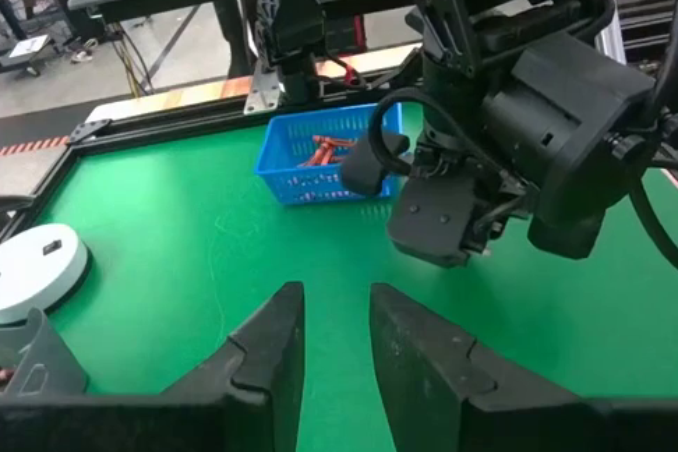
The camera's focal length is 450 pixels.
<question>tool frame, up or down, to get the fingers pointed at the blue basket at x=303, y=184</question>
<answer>For pointing at the blue basket at x=303, y=184, the required vertical shift in the gripper's own frame is down.</answer>
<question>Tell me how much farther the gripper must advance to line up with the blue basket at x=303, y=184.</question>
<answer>Depth-wise, along the approach, the blue basket at x=303, y=184 lies in front of the fingers by 364 millimetres.</answer>
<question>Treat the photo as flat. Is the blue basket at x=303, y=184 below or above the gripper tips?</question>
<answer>The blue basket at x=303, y=184 appears above the gripper tips in the photo.</answer>
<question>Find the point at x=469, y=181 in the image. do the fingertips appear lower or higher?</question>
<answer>In the image, the fingertips appear lower than the point at x=469, y=181.</answer>
